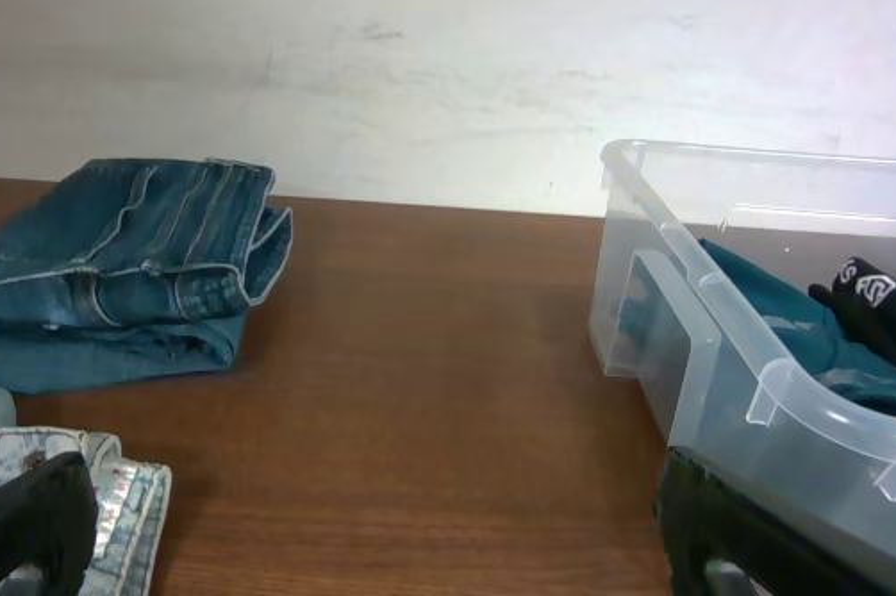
Does a leftward nudge carry the container near x=800, y=211 away from the centre or toward the centre of the image?
Answer: Toward the centre.
Which side edge of the image is the blue garment near x=99, y=298 not close to, right or left?
Answer: Right.
